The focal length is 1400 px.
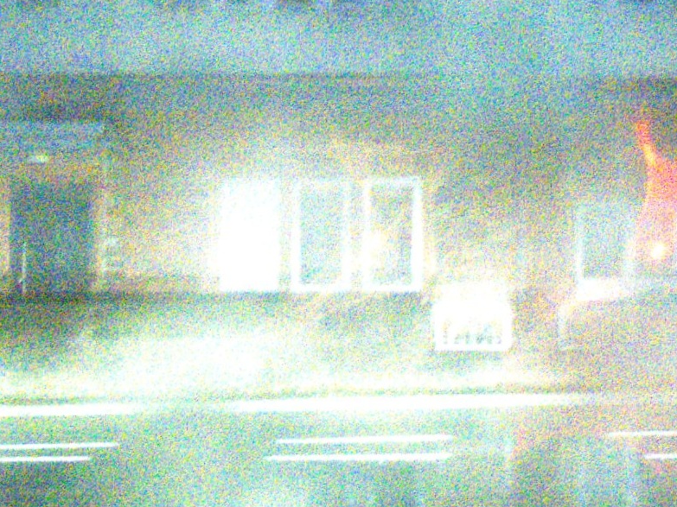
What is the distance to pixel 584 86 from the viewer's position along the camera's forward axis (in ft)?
64.4

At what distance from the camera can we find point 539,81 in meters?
19.5

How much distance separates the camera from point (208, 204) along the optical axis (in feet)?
63.9

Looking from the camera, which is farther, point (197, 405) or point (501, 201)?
point (501, 201)

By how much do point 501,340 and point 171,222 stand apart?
4.86 metres

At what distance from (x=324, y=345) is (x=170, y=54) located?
507 centimetres

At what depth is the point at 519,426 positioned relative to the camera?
54.4 feet

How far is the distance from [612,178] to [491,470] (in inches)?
169

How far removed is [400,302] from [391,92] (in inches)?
110

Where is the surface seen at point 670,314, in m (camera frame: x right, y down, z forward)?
(3.96, 0.70, 16.62)

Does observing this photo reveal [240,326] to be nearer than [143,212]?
Yes

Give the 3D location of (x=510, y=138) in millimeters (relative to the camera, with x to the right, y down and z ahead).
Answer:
(2384, -1510, 19423)

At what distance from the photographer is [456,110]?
63.9 feet

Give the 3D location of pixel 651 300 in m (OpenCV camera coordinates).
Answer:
(3.74, 0.54, 16.67)

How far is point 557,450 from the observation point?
16.6m

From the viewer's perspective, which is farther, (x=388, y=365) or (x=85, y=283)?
(x=85, y=283)

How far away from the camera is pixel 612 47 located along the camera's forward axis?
19.5 meters

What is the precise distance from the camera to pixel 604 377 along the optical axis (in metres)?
16.6

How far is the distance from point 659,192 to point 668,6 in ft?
8.05

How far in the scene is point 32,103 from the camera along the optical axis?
779 inches

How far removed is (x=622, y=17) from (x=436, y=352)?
573 cm
